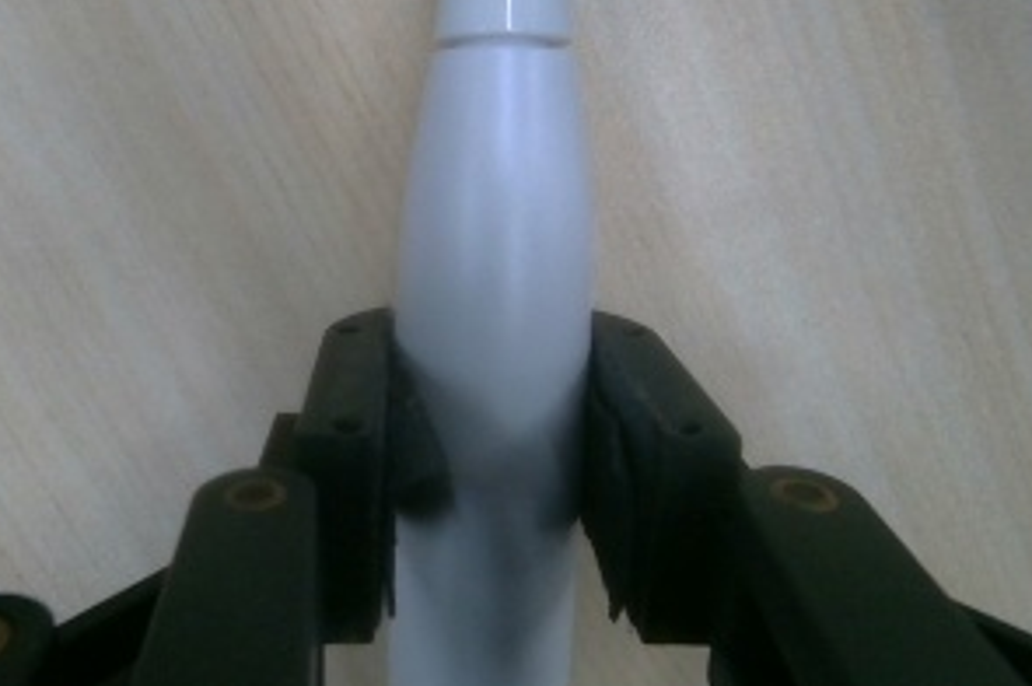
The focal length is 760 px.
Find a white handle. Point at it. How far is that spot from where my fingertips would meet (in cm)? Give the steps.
Where the fingertips would meet: at (471, 362), depth ≈ 11.2 cm
White handle: at (495, 250), depth ≈ 8.0 cm
Forward = object depth - fingertip depth = 8.0 - 11.2 = -3.2 cm
Right of the fingertips ≈ 0.0 cm
Down from the fingertips ≈ -1.4 cm
Total distance = √(forward² + right² + down²) = √((-3.2)² + 0.0² + (-1.4)²) = 3.5 cm
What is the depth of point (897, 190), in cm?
11.2
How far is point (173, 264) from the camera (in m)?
0.12
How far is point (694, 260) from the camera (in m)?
0.12
